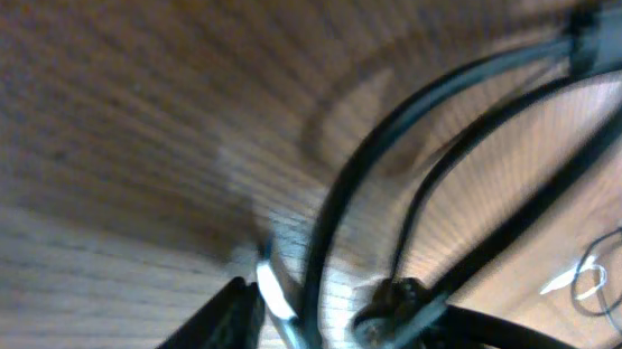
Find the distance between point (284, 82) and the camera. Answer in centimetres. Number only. 6.1
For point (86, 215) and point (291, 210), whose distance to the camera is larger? point (291, 210)
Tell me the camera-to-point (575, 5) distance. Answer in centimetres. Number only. 8.4
